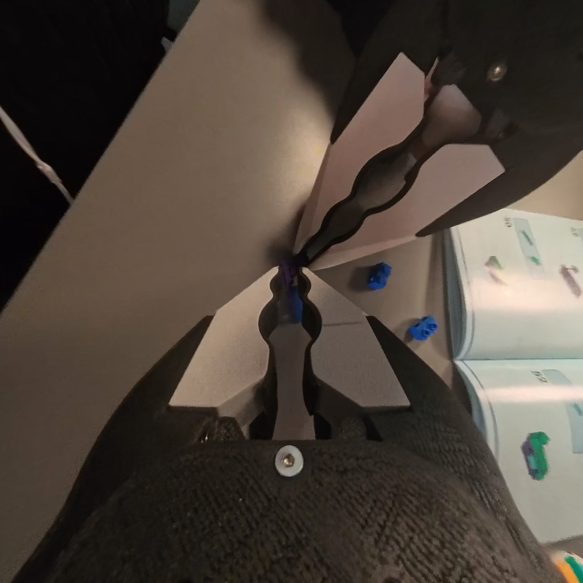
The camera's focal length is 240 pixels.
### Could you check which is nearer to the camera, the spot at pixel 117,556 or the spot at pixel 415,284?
spot at pixel 117,556

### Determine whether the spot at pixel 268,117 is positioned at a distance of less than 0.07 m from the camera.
No

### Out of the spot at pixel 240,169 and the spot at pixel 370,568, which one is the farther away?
spot at pixel 240,169

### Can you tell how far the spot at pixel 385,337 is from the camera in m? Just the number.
0.086

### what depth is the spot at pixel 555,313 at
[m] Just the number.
0.191

